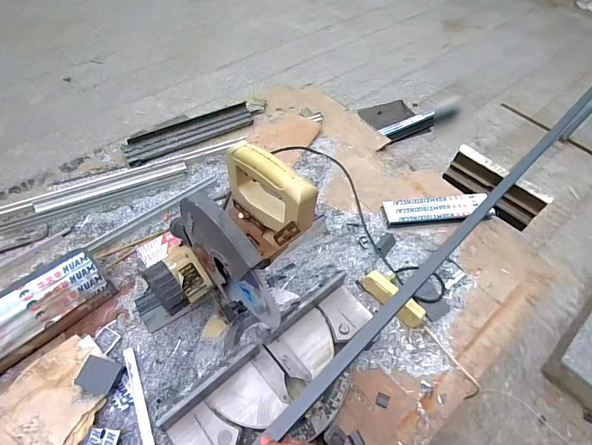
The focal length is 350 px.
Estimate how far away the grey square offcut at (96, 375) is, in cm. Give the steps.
Opposite edges: (108, 358), (88, 394)
True size ≈ 8.9 cm
Size in the image = √((108 − 88)² + (394 − 358)²) = 41 px
Distance = focal length × true size / size in the image = 350 × 8.9 / 41 = 76.0 cm
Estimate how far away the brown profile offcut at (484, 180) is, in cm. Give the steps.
Opposite edges: (452, 160), (537, 215)
True size ≈ 32.3 cm
Size in the image = √((537 − 452)² + (215 − 160)²) = 101 px
Distance = focal length × true size / size in the image = 350 × 32.3 / 101 = 111.9 cm
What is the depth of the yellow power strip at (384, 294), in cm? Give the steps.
Opposite edges: (366, 274), (422, 323)
True size ≈ 18.7 cm
Size in the image = √((422 − 366)² + (323 − 274)²) = 74 px
Distance = focal length × true size / size in the image = 350 × 18.7 / 74 = 88.4 cm
